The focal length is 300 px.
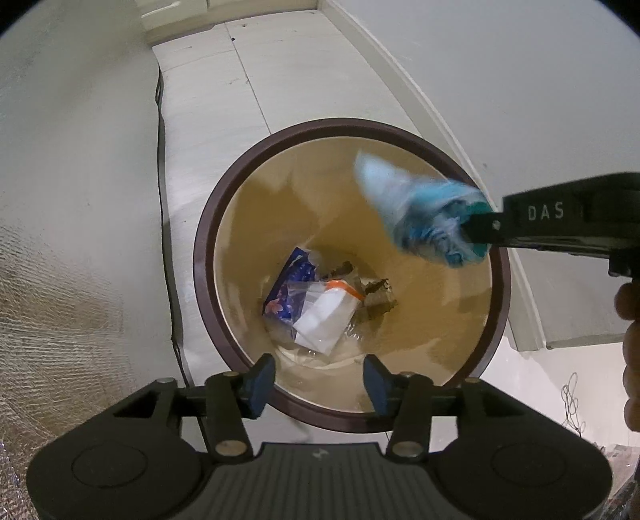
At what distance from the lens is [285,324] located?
40.7cm

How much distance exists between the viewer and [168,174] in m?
0.47

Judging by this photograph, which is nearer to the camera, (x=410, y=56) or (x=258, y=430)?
(x=258, y=430)

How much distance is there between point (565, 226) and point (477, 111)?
46.4 cm

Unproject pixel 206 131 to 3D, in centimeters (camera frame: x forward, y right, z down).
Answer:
(49.9, -22.3, -31.8)

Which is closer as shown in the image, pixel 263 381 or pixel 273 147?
pixel 263 381

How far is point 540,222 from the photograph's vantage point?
0.295 ft

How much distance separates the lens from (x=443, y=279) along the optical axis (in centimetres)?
29.2

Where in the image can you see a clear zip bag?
[326, 316]

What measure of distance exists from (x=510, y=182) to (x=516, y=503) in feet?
1.67

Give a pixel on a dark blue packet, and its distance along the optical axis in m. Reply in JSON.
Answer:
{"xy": [288, 296], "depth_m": 0.396}

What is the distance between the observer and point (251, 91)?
53.2 cm

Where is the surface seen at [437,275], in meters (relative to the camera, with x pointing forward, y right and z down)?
(0.302, 0.126, -0.018)

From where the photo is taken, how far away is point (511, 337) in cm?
48.5

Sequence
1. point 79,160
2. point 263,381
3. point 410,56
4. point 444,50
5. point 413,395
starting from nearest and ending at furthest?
point 413,395
point 263,381
point 79,160
point 444,50
point 410,56

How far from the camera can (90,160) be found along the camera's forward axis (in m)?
0.22

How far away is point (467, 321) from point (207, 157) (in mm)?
502

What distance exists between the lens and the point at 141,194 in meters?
0.35

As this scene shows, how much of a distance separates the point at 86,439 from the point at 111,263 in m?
0.26

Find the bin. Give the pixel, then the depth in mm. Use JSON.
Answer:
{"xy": [204, 256], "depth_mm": 189}
